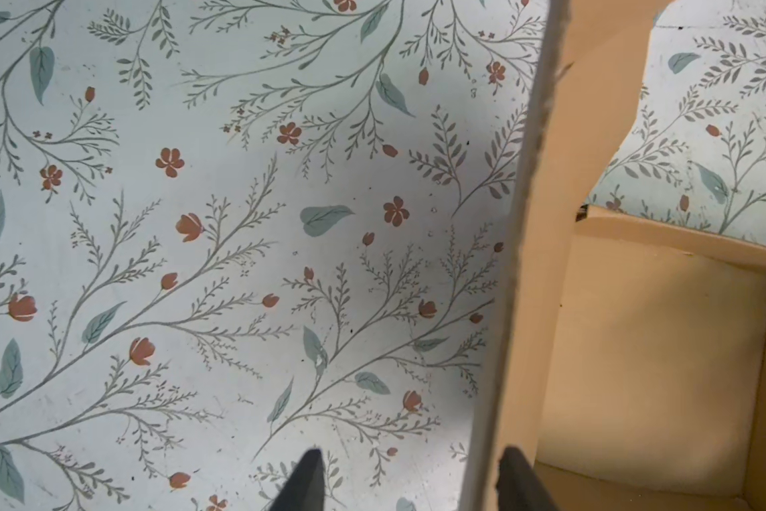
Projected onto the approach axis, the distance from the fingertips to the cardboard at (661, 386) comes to 149 mm.
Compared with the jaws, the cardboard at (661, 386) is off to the right.
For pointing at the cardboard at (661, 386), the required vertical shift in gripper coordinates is down.
